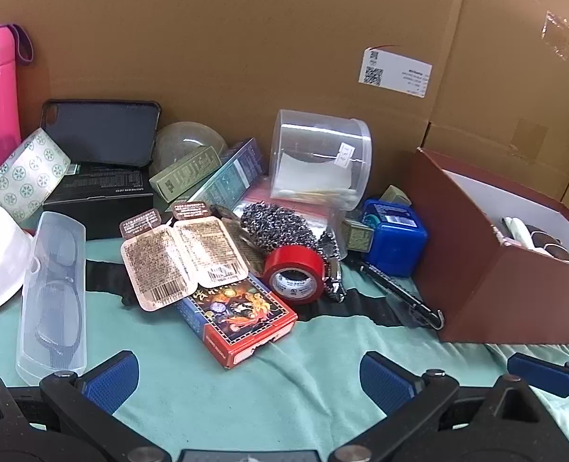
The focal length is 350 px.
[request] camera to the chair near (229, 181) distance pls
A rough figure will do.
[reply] Not in frame
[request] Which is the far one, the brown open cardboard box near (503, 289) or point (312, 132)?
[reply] Point (312, 132)
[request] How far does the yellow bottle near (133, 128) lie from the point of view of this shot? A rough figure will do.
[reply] Not visible
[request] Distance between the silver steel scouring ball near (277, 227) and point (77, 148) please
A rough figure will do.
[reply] 9in
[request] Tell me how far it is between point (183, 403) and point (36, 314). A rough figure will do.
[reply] 4in
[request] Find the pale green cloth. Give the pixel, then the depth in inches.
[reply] (169, 401), 7in
